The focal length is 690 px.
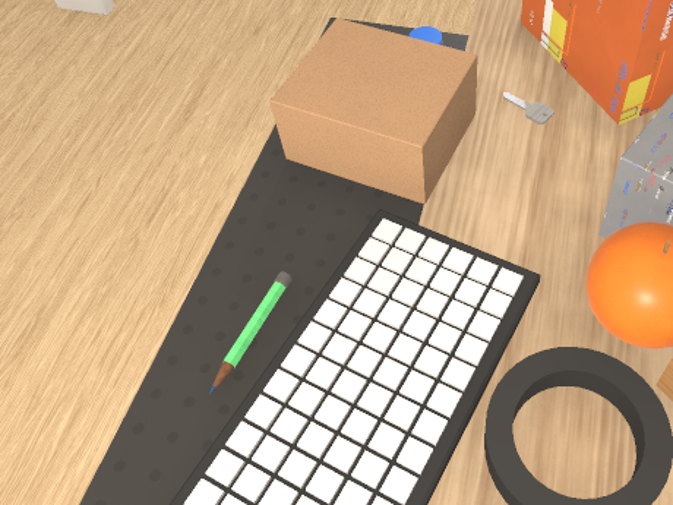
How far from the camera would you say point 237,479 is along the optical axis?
416 millimetres

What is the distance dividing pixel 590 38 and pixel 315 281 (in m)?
0.295

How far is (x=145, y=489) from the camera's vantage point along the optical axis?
44.1 cm

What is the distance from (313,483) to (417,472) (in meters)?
0.060

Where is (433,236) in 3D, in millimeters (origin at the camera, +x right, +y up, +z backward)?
(71, 12, -495)

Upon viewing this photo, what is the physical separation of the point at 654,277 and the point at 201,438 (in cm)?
29.5

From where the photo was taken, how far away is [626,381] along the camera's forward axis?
0.403 meters

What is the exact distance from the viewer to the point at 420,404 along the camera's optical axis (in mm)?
426

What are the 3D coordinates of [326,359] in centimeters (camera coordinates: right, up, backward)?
(-0.5, -6.8, -45.3)

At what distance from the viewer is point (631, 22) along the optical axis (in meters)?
0.478

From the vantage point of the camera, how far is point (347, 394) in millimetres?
434

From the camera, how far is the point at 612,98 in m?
0.540

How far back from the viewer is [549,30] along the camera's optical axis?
0.591m
